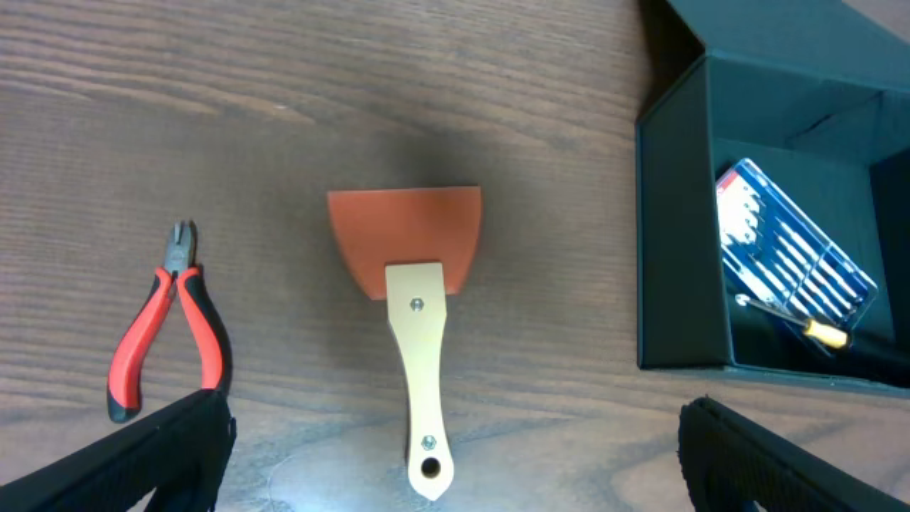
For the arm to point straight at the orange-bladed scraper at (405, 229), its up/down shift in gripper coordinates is 3.8 centimetres down.
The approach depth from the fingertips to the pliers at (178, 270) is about 15.6 centimetres.
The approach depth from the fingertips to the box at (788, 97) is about 23.9 centimetres.
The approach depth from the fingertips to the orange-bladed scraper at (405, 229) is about 19.1 centimetres.
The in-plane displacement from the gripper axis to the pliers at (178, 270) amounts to 15.6 centimetres to the left and 4.8 centimetres down.
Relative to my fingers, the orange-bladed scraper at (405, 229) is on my left.
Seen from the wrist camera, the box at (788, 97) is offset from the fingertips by 21.2 centimetres to the right.
